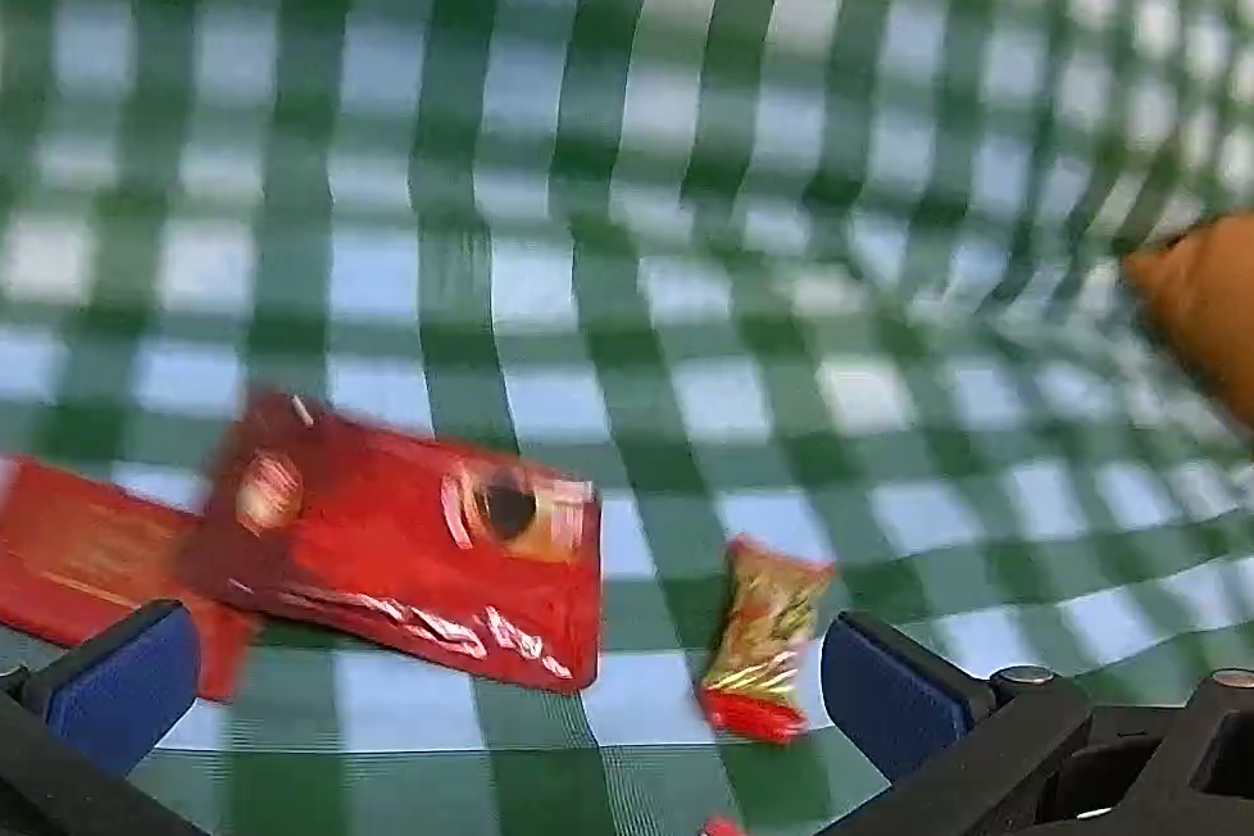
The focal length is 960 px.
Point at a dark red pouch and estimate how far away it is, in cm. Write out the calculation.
Location: (459, 555)
Endpoints: (213, 483), (599, 595)
Apparent size = sqrt((599 - 213)^2 + (595 - 483)^2) = 402 px
Actual size: about 10.4 cm
Distance = focal length * actual size / apparent size = 960 * 10.4 / 402 = 24.8 cm
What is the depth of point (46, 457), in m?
0.235
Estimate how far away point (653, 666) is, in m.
0.225
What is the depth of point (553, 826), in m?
0.185
